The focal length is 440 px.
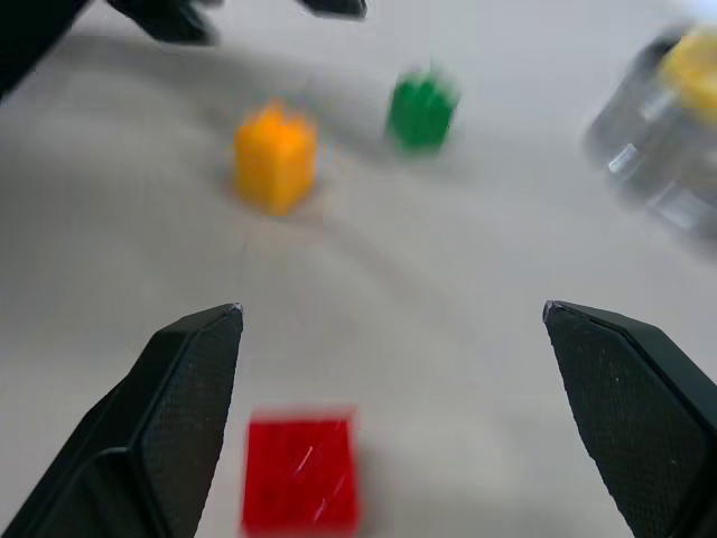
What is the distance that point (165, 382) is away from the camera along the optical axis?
6.4 centimetres

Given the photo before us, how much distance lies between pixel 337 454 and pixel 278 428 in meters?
0.019

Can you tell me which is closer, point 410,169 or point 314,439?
point 314,439

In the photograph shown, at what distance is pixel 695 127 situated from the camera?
25.9 cm

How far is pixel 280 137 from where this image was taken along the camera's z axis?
214 mm

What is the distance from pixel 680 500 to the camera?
0.198 ft

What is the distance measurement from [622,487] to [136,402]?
7.9cm

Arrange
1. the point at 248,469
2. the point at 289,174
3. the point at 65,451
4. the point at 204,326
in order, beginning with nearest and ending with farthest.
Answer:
1. the point at 65,451
2. the point at 204,326
3. the point at 248,469
4. the point at 289,174

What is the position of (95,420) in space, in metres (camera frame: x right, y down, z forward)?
(-0.036, 0.021, 0.061)

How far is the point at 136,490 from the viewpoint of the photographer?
0.058 m

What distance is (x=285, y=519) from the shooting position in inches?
4.52

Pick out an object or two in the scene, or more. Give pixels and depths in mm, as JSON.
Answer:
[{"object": "yellow-orange cube", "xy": [273, 156], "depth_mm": 213}, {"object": "red cube", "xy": [303, 472], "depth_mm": 123}]

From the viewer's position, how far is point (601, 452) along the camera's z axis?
8.0cm

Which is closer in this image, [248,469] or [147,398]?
[147,398]

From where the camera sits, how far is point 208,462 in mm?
78

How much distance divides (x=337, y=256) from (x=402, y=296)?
1.50 inches

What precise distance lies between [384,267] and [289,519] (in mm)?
130

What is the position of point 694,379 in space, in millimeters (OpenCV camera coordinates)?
(50, 16, 65)
